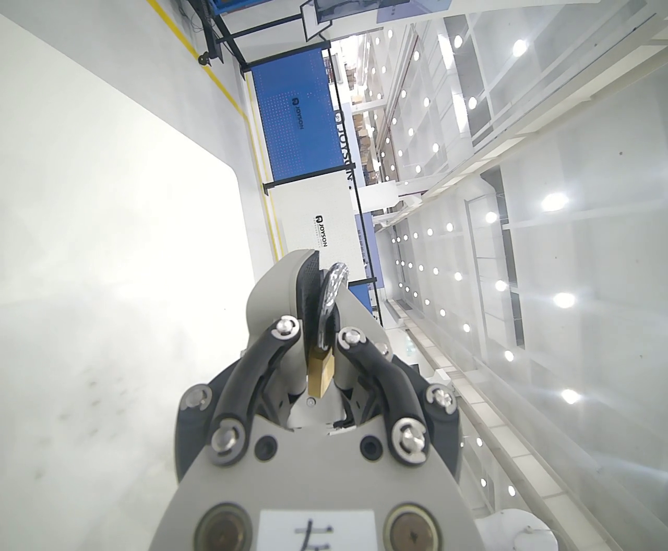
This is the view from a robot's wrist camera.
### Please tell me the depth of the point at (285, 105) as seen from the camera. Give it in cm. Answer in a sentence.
The point at (285, 105) lies at roughly 285.0 cm from the camera.

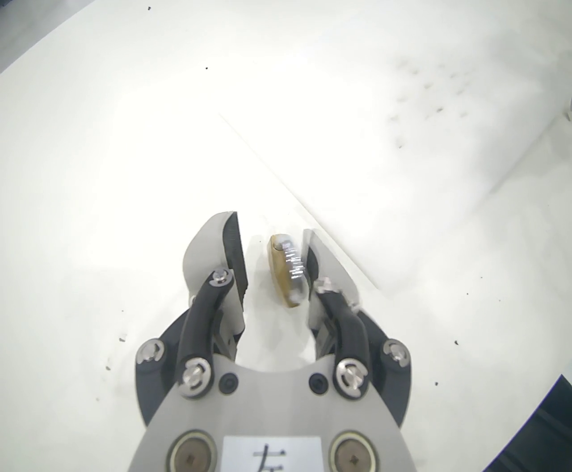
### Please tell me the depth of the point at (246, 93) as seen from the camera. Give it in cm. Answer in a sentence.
The point at (246, 93) lies at roughly 18.1 cm from the camera.

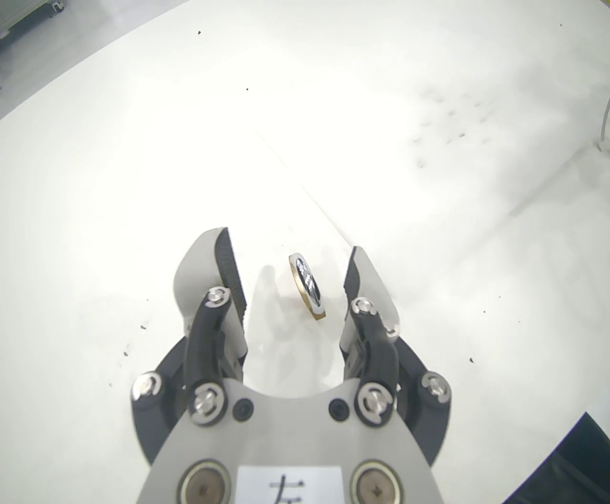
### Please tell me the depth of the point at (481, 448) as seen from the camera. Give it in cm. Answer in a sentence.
The point at (481, 448) lies at roughly 14.7 cm from the camera.

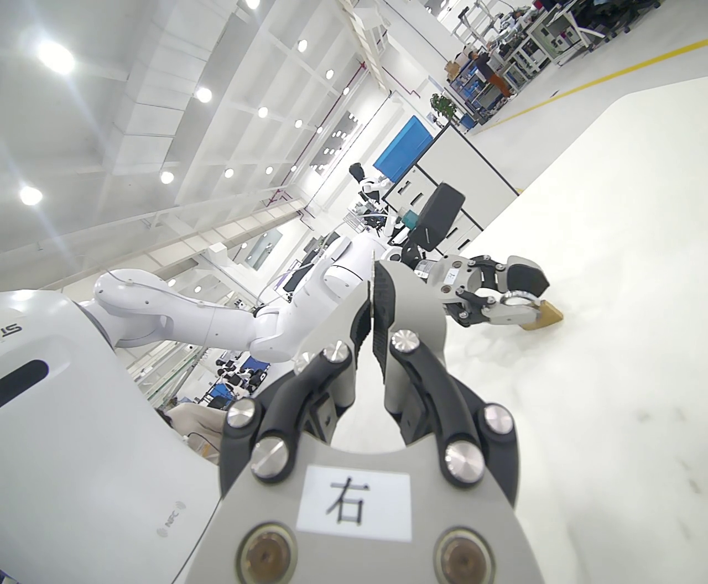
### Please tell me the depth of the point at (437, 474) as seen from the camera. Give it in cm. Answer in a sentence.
The point at (437, 474) lies at roughly 6.5 cm from the camera.

